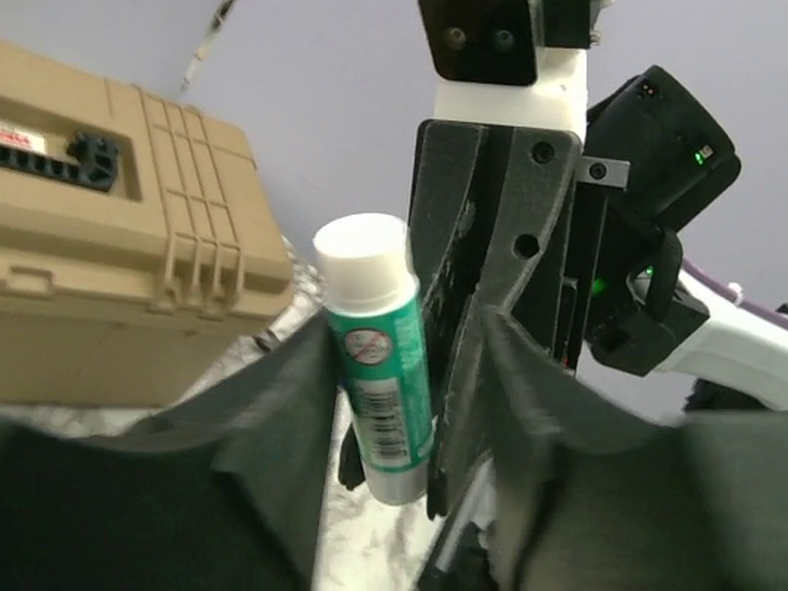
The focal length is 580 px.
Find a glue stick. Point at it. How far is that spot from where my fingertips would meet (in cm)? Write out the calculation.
Where the fingertips would meet: at (412, 318), depth ≈ 14.9 cm
Glue stick: at (363, 252), depth ≈ 11.0 cm
Ahead = object depth − fingertip depth = 11.0 − 14.9 = -3.9 cm
Right of the fingertips ≈ -0.8 cm
Down from the fingertips ≈ -1.8 cm
Straight-line distance = √(ahead² + right² + down²) = √((-3.9)² + (-0.8)² + (-1.8)²) = 4.4 cm
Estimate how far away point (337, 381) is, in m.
0.13
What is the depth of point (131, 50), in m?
0.81
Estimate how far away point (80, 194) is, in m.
0.38
